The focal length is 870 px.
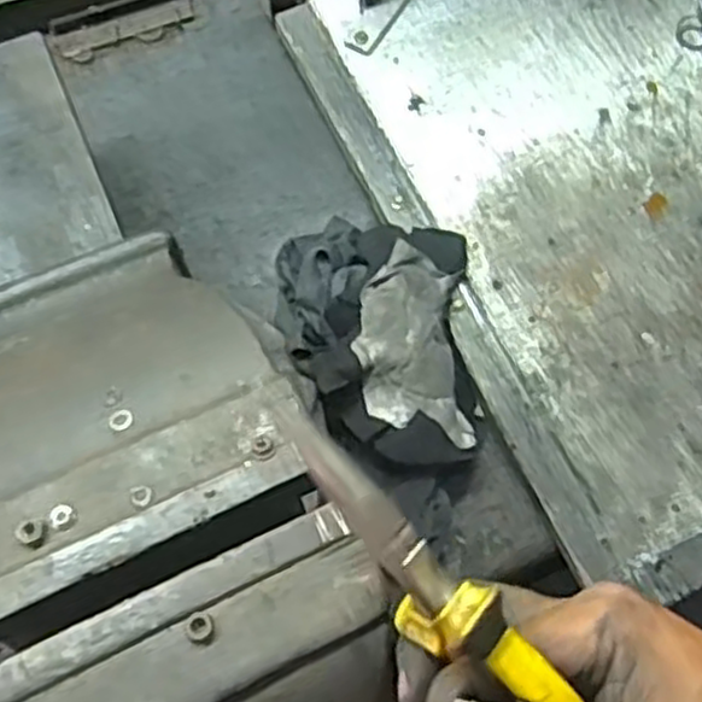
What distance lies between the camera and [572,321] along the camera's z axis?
0.659 meters

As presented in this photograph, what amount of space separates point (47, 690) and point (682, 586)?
42.1cm

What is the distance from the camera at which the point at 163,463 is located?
38.0 cm

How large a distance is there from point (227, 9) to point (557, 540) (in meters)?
0.560

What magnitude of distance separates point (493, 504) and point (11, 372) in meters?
0.354

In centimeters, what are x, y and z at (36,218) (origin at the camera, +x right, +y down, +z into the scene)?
(-19.3, -8.4, 55.5)

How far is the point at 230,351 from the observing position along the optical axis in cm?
40.8

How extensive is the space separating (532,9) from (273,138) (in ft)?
0.870

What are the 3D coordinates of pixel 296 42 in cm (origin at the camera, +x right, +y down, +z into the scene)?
(-4.8, -27.5, 75.9)

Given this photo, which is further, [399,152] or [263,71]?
[263,71]

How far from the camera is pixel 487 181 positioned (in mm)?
700

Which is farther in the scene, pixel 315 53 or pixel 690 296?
pixel 315 53

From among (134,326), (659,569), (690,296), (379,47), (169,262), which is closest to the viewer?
(134,326)

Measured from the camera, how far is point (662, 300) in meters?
0.664

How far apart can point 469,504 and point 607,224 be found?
0.825ft

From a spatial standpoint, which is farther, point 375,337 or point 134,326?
point 375,337

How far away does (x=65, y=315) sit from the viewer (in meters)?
0.477

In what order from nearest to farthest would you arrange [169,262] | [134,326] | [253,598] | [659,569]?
[253,598] → [134,326] → [169,262] → [659,569]

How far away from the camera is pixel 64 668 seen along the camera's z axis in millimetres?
351

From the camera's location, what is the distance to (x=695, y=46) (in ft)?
2.432

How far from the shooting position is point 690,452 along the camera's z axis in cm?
62.4

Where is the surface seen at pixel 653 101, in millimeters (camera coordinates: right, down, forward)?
(268, -221, 728)

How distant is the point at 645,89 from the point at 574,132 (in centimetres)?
8.4
